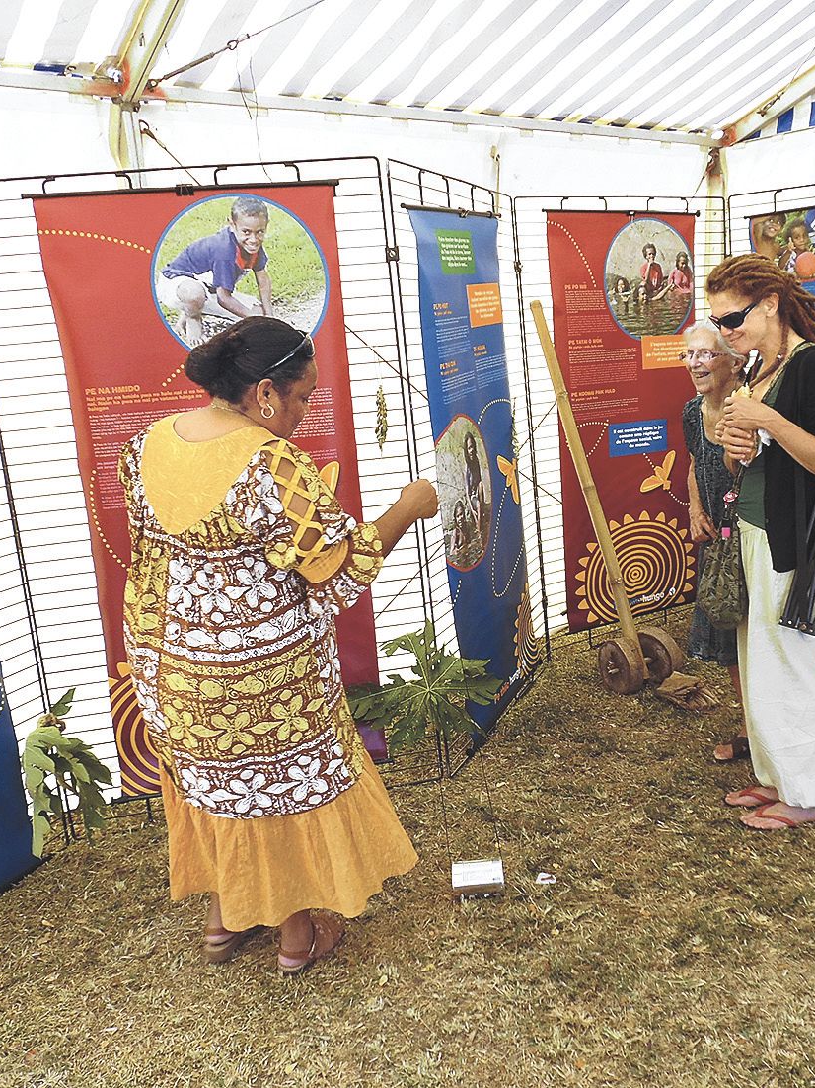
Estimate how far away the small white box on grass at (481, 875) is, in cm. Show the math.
Endpoints: (450, 878), (504, 878)
Actual span ~ 17.9 cm
Span in pixels = 504 - 450 = 54 px
Focal length ~ 880 px
Distance = focal length * actual span / span in pixels = 880 * 17.9 / 54 = 291.7 cm
